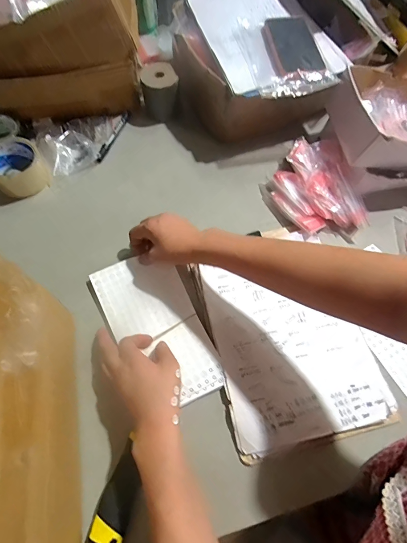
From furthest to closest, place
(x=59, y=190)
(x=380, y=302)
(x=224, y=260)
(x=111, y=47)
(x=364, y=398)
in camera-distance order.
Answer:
(x=59, y=190), (x=111, y=47), (x=364, y=398), (x=224, y=260), (x=380, y=302)

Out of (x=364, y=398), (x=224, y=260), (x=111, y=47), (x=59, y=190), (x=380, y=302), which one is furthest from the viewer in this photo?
(x=59, y=190)

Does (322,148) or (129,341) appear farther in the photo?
(322,148)

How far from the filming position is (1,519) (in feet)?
0.792

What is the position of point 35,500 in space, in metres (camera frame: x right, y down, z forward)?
(-0.147, 0.200, 0.286)

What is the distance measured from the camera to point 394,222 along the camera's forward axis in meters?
0.585

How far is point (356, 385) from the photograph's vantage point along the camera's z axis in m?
0.464

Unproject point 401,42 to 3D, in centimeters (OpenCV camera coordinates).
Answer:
(50.2, -58.2, 82.8)

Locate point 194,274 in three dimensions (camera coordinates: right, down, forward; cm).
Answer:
(-1.4, 0.5, 52.2)

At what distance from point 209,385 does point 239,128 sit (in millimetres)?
449

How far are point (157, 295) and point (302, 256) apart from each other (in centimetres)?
24.3

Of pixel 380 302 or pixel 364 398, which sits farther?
pixel 364 398

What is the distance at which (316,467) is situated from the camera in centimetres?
42.7

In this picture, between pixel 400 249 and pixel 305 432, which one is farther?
pixel 400 249

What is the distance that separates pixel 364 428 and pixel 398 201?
41.5 cm

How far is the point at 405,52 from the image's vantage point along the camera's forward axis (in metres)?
0.755

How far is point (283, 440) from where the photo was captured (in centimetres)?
43.5

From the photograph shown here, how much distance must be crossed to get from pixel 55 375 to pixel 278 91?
519 millimetres

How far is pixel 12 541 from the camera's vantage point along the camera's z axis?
0.250m

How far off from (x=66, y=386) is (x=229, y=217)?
1.302ft

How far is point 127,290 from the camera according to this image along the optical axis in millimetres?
506

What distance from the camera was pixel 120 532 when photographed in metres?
0.384

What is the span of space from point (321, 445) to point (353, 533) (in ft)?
0.327
